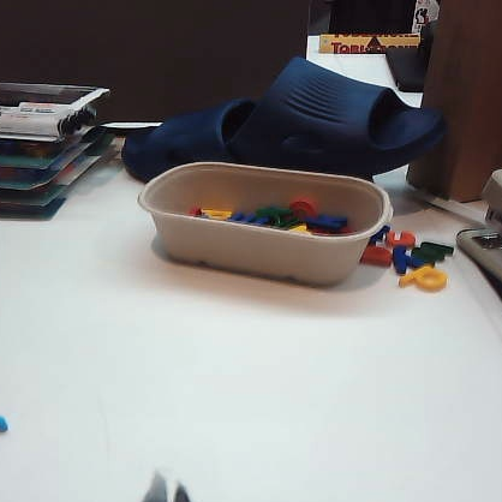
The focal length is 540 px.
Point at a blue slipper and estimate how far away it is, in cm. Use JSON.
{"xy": [321, 120], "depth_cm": 46.6}
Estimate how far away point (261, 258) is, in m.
0.400
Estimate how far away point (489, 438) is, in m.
0.282
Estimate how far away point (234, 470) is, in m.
0.268
